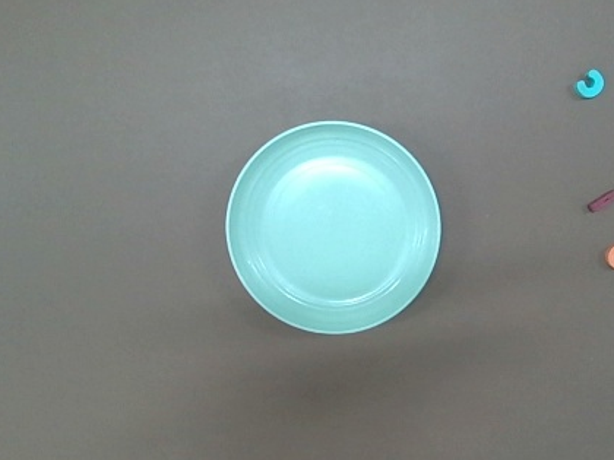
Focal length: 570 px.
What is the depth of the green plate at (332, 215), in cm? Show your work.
Physical span ≈ 19.6 cm
Edges: (333, 121), (333, 333)
Span in the image = 333 − 121 = 212 px
Distance from the camera = focal length × physical span / span in the image = 570 × 19.6 / 212 = 52.7 cm
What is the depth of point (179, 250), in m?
0.547
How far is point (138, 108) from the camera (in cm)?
52.1
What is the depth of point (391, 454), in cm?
59.4
